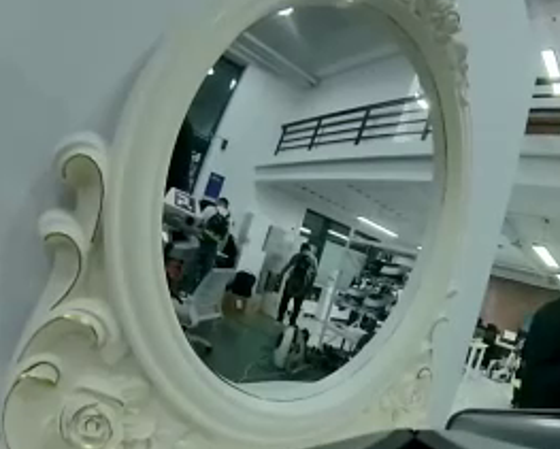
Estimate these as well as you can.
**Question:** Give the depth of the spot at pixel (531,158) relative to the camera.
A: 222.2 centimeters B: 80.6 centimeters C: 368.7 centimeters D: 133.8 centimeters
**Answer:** A

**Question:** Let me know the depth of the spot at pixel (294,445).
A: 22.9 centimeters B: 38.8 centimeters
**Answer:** B

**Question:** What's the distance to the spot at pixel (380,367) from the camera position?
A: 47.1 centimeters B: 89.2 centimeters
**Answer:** A

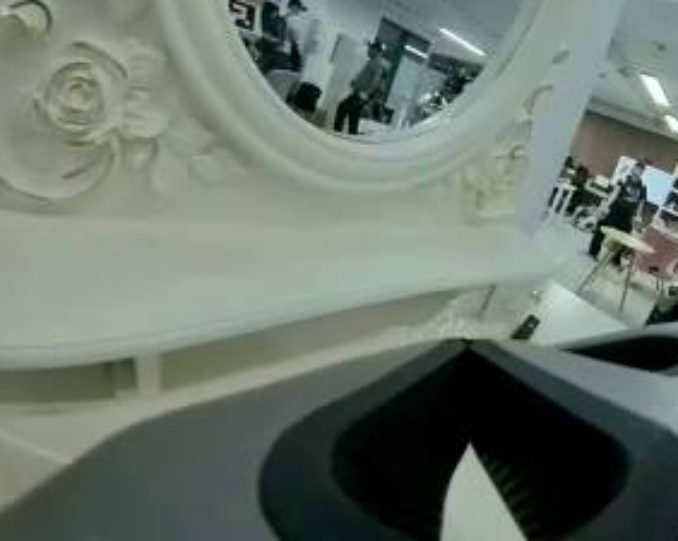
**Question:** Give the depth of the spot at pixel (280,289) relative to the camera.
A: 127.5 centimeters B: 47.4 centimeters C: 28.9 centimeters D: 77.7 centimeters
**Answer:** C

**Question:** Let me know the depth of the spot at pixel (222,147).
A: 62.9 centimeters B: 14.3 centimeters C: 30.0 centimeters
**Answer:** C

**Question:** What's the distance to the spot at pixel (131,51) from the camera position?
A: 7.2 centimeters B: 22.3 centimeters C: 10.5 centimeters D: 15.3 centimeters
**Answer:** B

